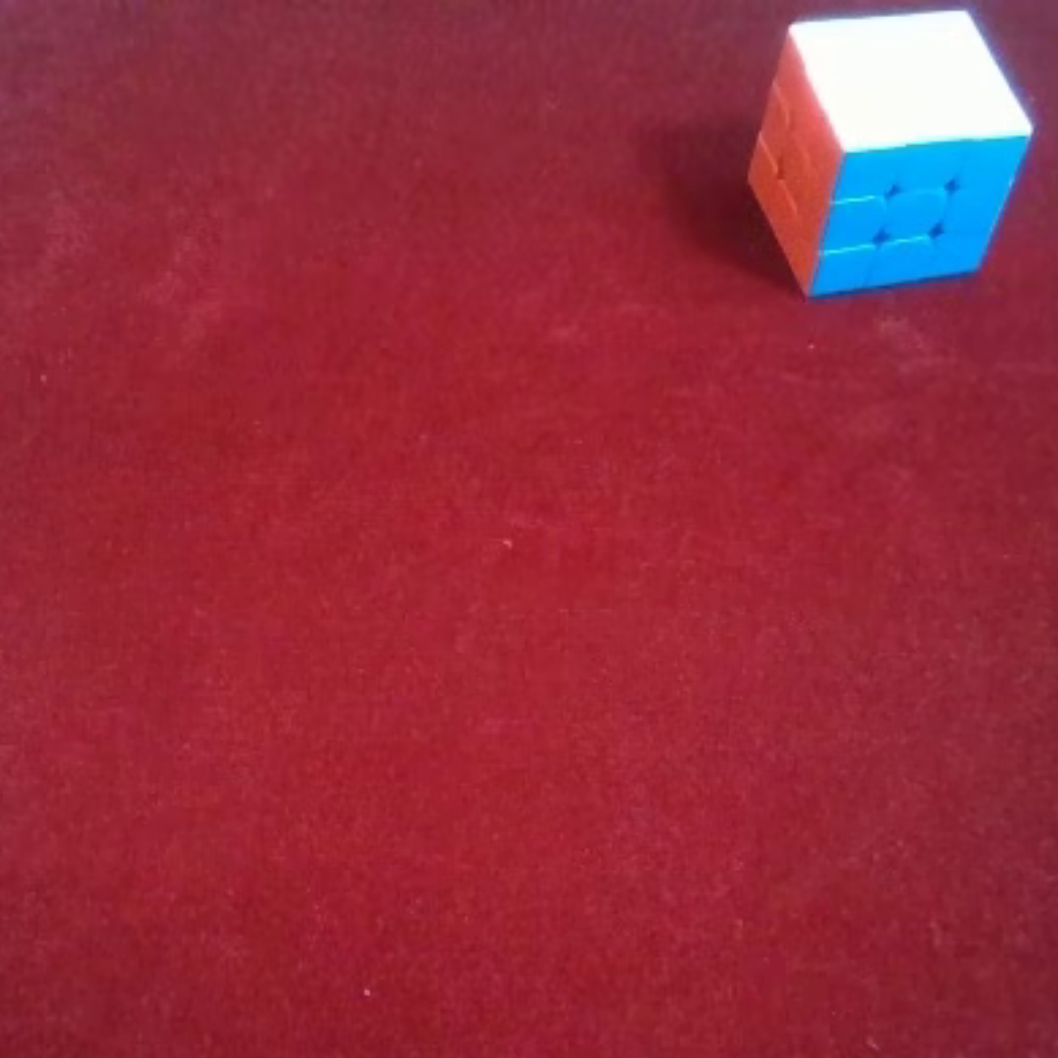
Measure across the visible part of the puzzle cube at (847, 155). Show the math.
Physical size: about 8.4 cm
Edges: (751, 162), (1027, 144)
Size in pixels = sqrt((1027 - 751)^2 + (162 - 144)^2) = 277 px
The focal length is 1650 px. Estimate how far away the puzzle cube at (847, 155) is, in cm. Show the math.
Depth = focal length * physical size / size in pixels = 1650 * 8.4 / 277 = 50.0 cm
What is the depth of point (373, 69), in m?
0.560
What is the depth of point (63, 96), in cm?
54.6
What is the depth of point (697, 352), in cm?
49.4
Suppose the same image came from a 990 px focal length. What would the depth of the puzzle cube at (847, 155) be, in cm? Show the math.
Depth = focal length * physical size / size in pixels = 990 * 8.4 / 277 = 30.0 cm
